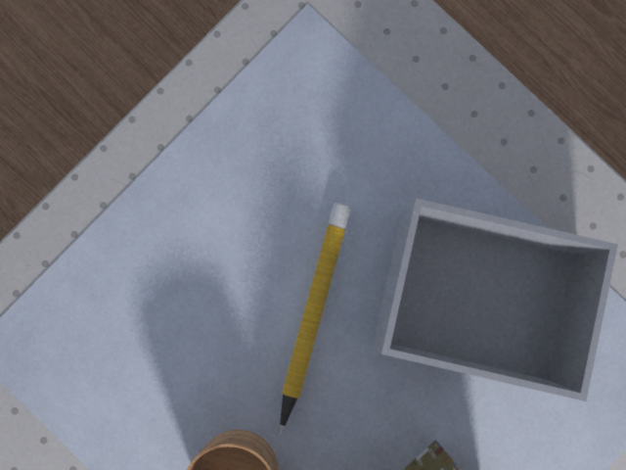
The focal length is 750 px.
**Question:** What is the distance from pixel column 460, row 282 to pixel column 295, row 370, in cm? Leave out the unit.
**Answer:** 11.6

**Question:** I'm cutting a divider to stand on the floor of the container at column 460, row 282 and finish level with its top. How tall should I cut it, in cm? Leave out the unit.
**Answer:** 5.9

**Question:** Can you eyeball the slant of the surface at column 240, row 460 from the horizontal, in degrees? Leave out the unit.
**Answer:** 0

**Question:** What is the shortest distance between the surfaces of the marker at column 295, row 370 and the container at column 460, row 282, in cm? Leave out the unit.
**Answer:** 3.2

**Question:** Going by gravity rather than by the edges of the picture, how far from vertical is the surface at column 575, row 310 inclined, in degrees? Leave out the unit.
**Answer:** 0

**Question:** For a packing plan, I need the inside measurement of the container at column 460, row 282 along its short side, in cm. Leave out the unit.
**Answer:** 8.0

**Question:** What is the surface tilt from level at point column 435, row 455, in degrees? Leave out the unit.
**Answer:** 90

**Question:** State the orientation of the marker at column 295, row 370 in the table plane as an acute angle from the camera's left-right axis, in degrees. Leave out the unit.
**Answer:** 75

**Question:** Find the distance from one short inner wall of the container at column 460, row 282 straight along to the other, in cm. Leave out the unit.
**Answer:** 10.6

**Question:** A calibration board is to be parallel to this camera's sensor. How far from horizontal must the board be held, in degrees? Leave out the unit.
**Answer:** 4

